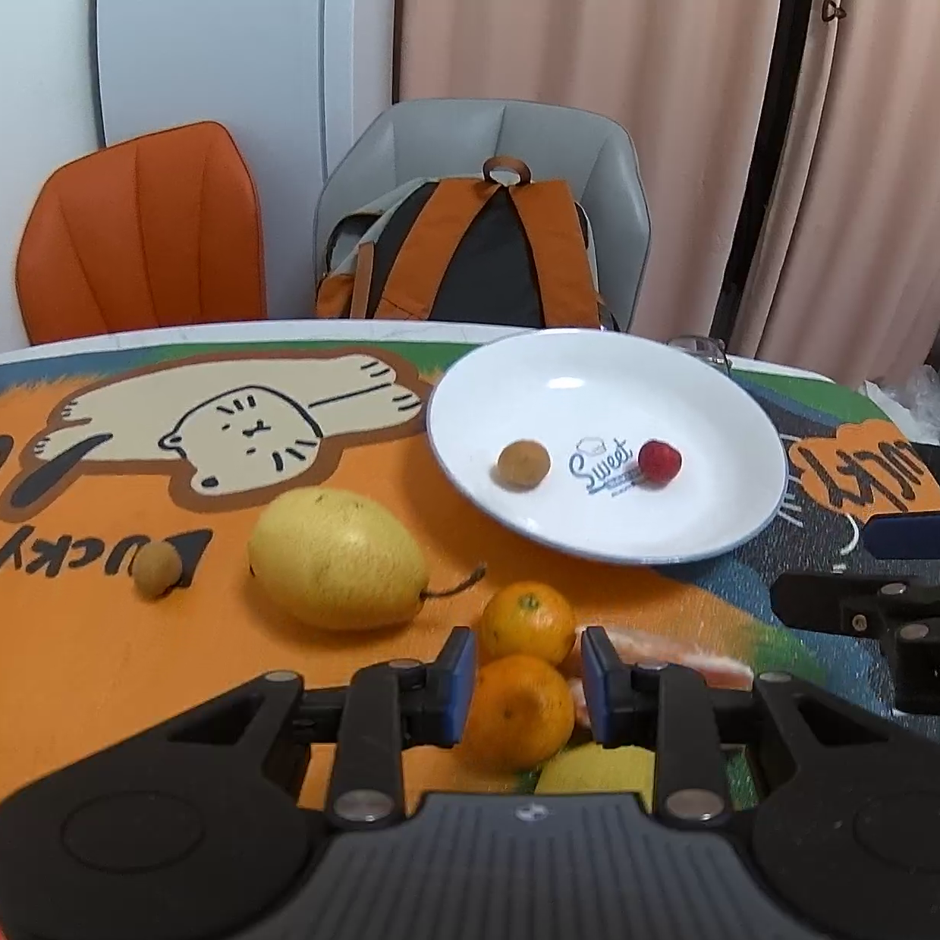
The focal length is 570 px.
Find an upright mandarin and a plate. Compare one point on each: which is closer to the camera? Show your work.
Upright mandarin: at (517, 709), depth ≈ 19.5 cm
Plate: at (751, 448), depth ≈ 32.7 cm
Depths: 19.5 < 32.7
Answer: upright mandarin
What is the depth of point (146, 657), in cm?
22.4
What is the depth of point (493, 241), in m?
0.642
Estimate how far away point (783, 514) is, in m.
0.332
